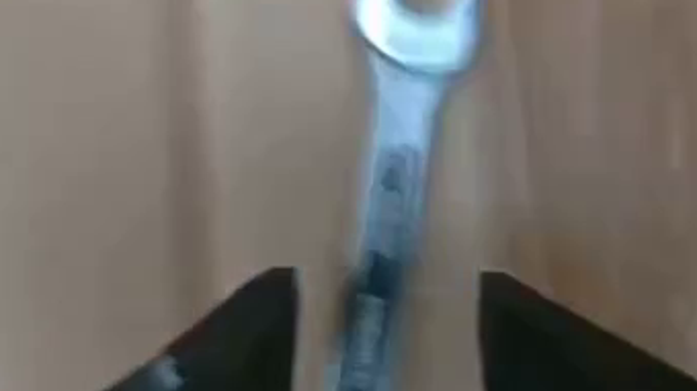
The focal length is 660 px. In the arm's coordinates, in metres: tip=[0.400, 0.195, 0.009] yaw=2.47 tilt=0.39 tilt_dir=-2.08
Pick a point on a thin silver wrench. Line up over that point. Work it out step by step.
Thin silver wrench: pixel (386, 220)
Going straight down, the gripper lands at: (389, 281)
Error right in the picture ≈ 0.000 m
Error up in the picture ≈ 0.011 m
Picture right, in the arm's axes = (cos(yaw), sin(yaw)) = (cos(2.47), sin(2.47)) = (-0.783, 0.622)
Picture up, in the arm's axes = (-sin(yaw), cos(yaw)) = (-0.622, -0.783)
Move = error right · picture right + error up · picture up = 0.000 · (-0.783, 0.622) + 0.011 · (-0.622, -0.783) = (-0.007, -0.009) m
Goal = tip + move = (0.400, 0.195) + (-0.007, -0.009) = (0.393, 0.186) m
Distance to move = √((-0.007)² + (-0.009)²) = 0.011 m
Lined up to begin with (within 0.02 m)? 0.011 < 0.02, so yes
